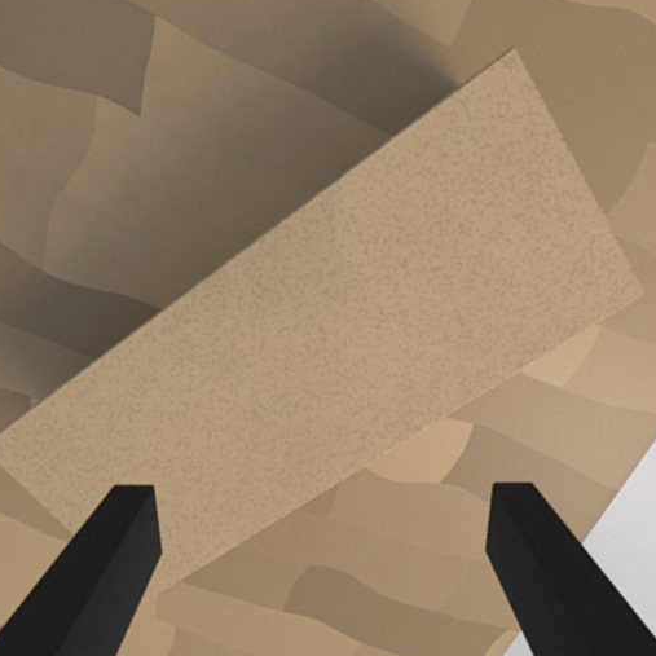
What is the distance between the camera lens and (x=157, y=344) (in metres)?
0.164

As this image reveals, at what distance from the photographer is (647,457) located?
0.244 metres

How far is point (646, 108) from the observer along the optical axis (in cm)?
19.5

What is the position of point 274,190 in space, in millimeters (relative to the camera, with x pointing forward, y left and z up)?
(205, 24, 62)

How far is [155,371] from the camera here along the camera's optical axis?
0.549 feet

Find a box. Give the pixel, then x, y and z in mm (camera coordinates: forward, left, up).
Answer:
(338, 329), at (163, -4, 0)

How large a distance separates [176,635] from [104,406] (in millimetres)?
193

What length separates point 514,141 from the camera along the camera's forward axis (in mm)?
145

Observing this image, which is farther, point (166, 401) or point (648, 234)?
point (648, 234)

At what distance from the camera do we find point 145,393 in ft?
0.557

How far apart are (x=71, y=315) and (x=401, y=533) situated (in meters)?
0.212

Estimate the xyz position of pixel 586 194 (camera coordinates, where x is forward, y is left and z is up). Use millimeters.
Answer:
(150, -86, 44)

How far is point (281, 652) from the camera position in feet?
0.929

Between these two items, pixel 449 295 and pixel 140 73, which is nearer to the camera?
pixel 449 295

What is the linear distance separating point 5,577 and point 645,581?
37.6 centimetres

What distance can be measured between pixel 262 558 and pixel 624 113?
0.289 meters

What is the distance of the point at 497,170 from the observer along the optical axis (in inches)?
5.81

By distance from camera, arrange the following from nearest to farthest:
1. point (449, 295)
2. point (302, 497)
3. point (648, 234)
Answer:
point (449, 295), point (302, 497), point (648, 234)
